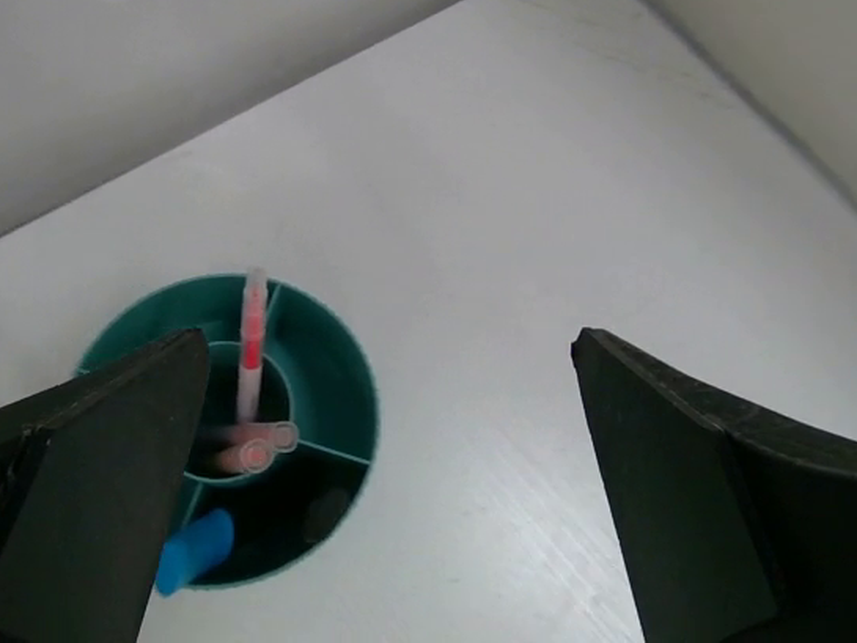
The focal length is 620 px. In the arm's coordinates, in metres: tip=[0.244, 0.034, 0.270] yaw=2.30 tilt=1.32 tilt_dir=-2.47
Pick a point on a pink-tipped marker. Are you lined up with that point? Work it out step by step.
Pink-tipped marker: at (255, 293)
Where the gripper would land if lowered straight down: (322, 446)
Offset right in the picture ~ -0.037 m
Offset up in the picture ~ 0.052 m
Picture right, in the arm's axes = (cos(yaw), sin(yaw)) = (cos(2.30), sin(2.30)) = (-0.666, 0.746)
Picture up, in the arm's axes = (-sin(yaw), cos(yaw)) = (-0.746, -0.666)
Move = offset right * picture right + offset up * picture up = -0.037 * (-0.666, 0.746) + 0.052 * (-0.746, -0.666) = (-0.014, -0.062) m
Goal = tip + move = (0.244, 0.034) + (-0.014, -0.062) = (0.230, -0.028) m
Length of the move = sqrt((-0.014)**2 + (-0.062)**2) = 0.064 m
Lined up (within 0.02 m)? 0.064 >= 0.02, so no
